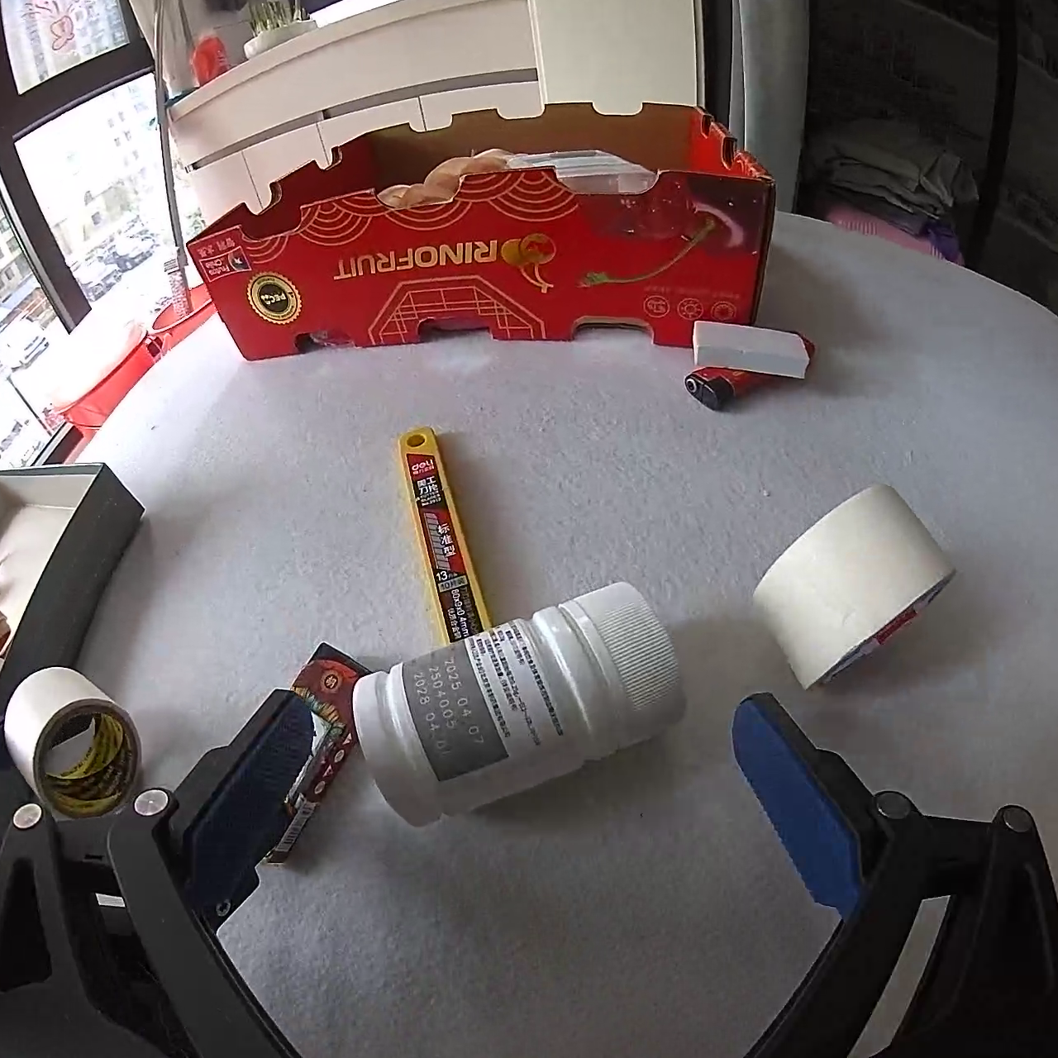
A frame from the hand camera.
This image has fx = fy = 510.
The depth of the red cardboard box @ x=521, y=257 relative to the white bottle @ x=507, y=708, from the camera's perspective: farther.
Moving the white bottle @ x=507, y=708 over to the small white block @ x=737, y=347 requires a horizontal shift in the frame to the right.
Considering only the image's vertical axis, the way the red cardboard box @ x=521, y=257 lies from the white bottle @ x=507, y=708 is up.
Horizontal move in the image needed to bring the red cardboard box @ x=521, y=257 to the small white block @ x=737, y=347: right.
